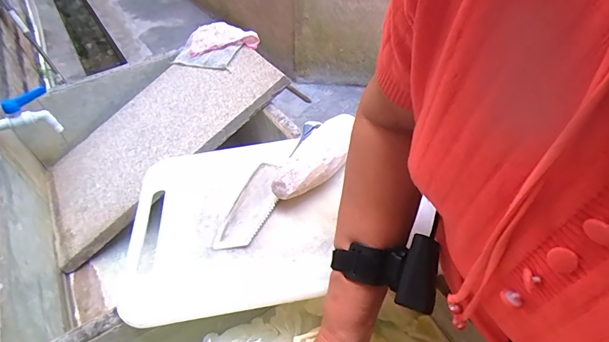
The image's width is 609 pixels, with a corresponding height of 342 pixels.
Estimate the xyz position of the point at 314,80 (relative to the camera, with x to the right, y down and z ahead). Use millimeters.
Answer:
(64, -565, 2320)

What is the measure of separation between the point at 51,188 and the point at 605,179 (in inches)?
38.85

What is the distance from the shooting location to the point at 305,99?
86.52 inches

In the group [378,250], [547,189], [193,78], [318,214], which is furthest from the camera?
[193,78]

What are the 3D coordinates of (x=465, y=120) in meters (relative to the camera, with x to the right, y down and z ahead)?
(0.090, -0.028, 0.206)

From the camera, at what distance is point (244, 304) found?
0.427 m

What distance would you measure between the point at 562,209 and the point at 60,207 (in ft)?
2.889

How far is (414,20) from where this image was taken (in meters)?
0.224

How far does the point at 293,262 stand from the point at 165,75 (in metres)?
0.651

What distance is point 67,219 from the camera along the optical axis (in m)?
0.758

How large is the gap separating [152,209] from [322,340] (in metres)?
0.327

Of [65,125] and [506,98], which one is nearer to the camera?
[506,98]

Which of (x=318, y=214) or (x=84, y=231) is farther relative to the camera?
(x=84, y=231)

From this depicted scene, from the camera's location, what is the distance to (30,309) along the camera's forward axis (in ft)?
1.733

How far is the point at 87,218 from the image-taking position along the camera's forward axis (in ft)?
2.406

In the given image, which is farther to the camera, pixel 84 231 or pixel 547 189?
pixel 84 231

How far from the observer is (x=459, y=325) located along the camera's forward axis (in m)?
0.271

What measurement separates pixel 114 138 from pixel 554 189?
86.8 centimetres

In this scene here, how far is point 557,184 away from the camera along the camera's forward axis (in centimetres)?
17.3

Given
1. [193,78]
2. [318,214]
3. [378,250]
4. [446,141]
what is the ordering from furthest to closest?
1. [193,78]
2. [318,214]
3. [378,250]
4. [446,141]

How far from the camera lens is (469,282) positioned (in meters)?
0.242

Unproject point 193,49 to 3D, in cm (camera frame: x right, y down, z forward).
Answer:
(-26.5, -28.9, 88.6)
